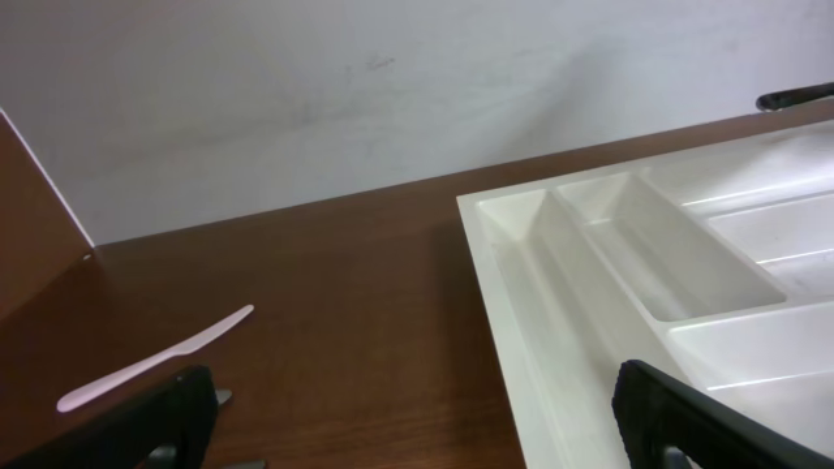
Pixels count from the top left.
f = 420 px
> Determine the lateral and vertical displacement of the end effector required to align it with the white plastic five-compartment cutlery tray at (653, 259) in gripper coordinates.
Right 20.3 cm, then down 10.7 cm
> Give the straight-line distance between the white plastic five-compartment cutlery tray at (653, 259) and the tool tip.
Roughly 33.7 cm
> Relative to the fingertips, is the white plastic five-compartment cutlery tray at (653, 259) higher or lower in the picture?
Higher
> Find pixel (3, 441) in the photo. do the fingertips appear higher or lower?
Higher
